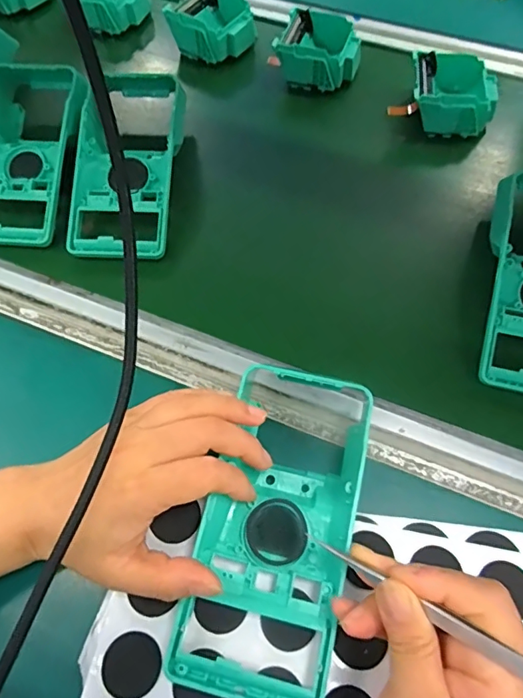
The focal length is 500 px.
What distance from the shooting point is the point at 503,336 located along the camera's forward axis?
1.177 ft

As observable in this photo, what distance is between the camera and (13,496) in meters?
0.273

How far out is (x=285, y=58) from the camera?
49.7 cm

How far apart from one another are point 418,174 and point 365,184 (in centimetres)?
5.0

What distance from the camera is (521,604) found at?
270mm

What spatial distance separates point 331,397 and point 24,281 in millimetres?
263

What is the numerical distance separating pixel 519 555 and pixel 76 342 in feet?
1.058

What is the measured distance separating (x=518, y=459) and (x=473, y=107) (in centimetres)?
31.9

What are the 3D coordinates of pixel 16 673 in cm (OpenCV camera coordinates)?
(-13.4, 17.7, 27.3)

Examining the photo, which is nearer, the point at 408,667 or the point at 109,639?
the point at 408,667

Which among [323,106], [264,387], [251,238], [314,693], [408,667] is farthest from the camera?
[323,106]

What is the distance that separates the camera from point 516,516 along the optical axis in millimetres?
313

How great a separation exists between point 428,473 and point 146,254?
0.270 metres

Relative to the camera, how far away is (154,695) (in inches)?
9.88

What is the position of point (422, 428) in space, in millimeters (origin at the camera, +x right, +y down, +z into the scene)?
(110, 55, 344)

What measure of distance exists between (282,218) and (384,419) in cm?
20.9

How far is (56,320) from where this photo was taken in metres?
0.384

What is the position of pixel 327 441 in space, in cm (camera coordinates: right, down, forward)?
(4.5, 6.2, 33.6)

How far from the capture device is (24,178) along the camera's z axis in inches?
17.42

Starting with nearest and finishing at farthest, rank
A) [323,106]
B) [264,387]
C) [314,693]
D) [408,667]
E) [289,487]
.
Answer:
[408,667]
[314,693]
[289,487]
[264,387]
[323,106]

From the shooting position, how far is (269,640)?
0.869 ft

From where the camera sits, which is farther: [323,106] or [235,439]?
[323,106]

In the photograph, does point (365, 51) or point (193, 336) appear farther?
point (365, 51)
